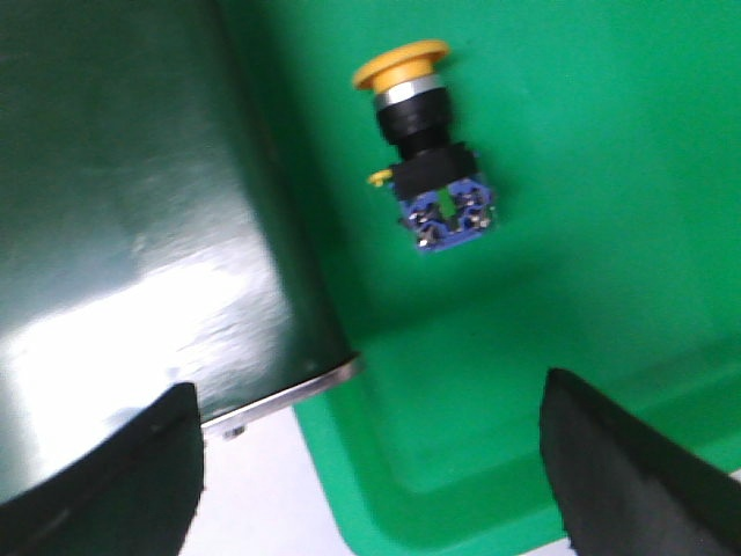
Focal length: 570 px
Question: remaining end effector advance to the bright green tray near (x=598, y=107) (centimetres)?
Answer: 15.6cm.

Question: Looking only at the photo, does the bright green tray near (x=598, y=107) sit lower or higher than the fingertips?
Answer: Higher.

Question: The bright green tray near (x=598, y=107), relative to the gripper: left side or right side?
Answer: Right.

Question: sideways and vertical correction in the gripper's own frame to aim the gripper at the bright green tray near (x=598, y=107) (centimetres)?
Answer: 9.5cm to the right, 4.8cm up.

